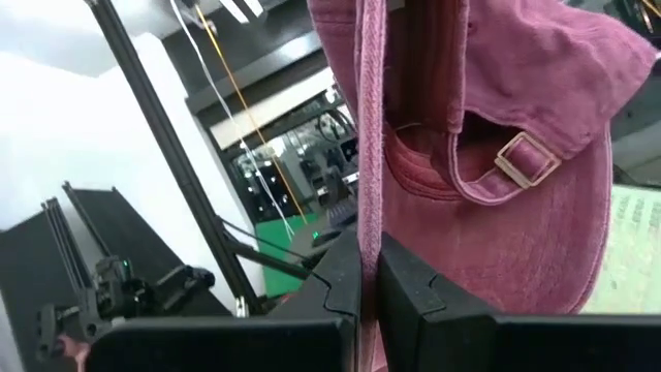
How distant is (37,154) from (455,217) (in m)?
3.470

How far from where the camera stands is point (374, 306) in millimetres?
90

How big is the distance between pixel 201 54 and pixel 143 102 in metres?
2.876

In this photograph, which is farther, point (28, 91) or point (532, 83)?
point (28, 91)

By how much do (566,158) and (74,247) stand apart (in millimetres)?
3135

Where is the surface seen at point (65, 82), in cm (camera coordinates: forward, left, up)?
(279.7, 229.4, 87.5)

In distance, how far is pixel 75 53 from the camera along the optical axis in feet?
9.237

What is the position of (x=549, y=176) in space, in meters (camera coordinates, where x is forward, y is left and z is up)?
(0.163, -0.104, 0.005)

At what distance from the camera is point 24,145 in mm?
2585

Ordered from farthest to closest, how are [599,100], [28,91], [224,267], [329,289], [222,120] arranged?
[222,120] > [28,91] > [224,267] > [599,100] > [329,289]

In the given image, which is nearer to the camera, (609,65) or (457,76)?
(457,76)

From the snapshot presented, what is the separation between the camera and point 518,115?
16.3 centimetres

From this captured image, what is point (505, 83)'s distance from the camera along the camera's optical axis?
163mm

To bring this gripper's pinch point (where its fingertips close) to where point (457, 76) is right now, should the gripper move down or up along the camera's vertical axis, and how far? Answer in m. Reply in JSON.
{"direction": "up", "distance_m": 0.063}

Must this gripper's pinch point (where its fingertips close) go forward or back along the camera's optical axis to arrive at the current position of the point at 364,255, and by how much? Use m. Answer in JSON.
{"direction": "back", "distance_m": 0.021}

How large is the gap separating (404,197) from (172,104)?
377.4cm

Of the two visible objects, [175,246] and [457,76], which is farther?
[175,246]

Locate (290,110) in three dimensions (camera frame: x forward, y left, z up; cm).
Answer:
(326.9, 45.2, 73.8)

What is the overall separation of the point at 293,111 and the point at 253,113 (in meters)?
0.400

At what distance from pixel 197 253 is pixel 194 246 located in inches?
3.38

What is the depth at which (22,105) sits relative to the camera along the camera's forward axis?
8.574ft

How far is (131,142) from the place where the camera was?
3.013 meters

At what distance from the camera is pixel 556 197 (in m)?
0.164

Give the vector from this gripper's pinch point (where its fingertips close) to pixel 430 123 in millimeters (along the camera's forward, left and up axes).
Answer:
(41, -31, 46)

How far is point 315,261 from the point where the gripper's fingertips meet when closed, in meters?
0.991

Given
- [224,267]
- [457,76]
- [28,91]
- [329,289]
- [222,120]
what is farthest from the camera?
[222,120]

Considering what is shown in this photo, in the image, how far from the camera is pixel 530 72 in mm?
162
